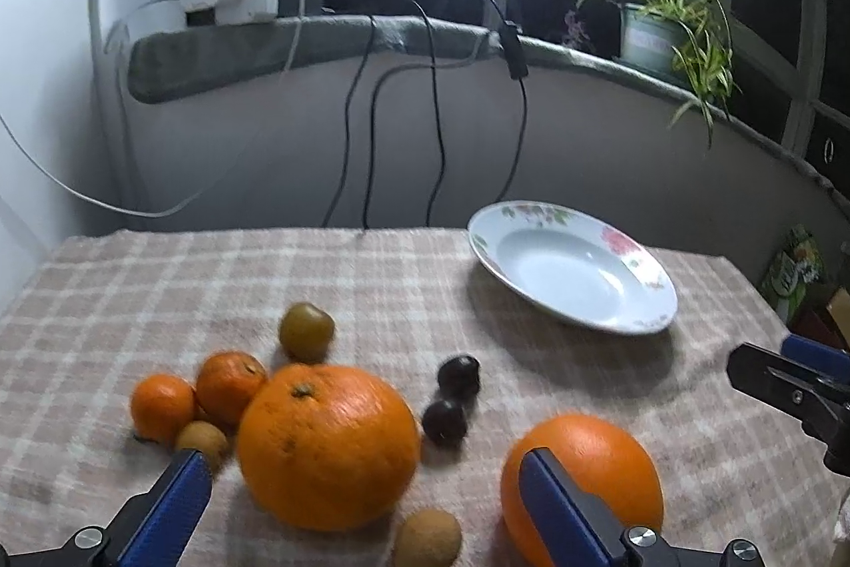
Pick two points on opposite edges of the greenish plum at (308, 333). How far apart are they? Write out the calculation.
Real span: about 3.3 cm
Edges: (277, 327), (334, 339)
Span in pixels = sqrt((334 - 277)^2 + (339 - 327)^2) = 58 px
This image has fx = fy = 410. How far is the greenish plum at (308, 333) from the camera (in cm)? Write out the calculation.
Depth = focal length * real span / span in pixels = 410 * 3.3 / 58 = 23.3 cm
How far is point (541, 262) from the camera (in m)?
0.319
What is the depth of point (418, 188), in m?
0.478
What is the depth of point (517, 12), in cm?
81.7
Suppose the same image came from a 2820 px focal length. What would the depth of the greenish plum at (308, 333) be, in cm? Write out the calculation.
Depth = focal length * real span / span in pixels = 2820 * 3.3 / 58 = 160.4 cm
